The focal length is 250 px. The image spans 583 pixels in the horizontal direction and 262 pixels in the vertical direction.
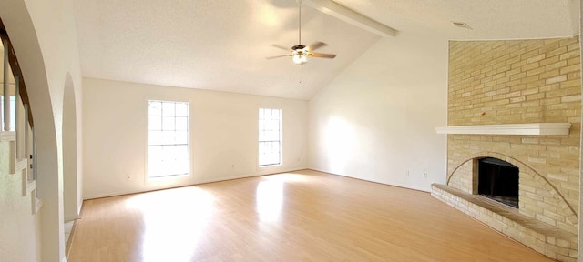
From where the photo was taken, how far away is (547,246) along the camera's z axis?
284 centimetres

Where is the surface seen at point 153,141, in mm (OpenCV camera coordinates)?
(-3291, 250, 5965)

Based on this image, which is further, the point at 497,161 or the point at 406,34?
the point at 406,34

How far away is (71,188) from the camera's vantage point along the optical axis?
12.7ft

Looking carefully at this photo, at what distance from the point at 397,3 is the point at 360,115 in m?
3.99

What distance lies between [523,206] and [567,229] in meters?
0.58

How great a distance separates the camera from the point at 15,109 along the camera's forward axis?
1.83m

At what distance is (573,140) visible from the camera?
2965 mm

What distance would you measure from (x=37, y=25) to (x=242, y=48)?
3.87 meters

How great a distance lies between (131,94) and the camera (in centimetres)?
554

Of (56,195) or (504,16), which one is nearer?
(56,195)

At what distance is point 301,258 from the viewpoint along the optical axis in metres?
2.78

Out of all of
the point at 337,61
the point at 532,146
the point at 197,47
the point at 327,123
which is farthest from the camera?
the point at 327,123

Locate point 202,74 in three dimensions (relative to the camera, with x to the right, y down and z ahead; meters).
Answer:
(-2.09, -1.34, 5.88)

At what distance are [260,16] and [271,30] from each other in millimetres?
455

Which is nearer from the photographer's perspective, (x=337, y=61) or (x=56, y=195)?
(x=56, y=195)

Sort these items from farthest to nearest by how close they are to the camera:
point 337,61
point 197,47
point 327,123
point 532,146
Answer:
point 327,123 > point 337,61 > point 197,47 > point 532,146

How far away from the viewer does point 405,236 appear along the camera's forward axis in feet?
10.9

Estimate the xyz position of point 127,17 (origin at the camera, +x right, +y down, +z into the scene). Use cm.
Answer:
(-253, -174, 384)

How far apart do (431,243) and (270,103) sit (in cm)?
586

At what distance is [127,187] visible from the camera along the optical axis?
5.47m

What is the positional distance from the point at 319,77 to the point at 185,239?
5729 mm

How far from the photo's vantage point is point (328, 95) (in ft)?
26.7
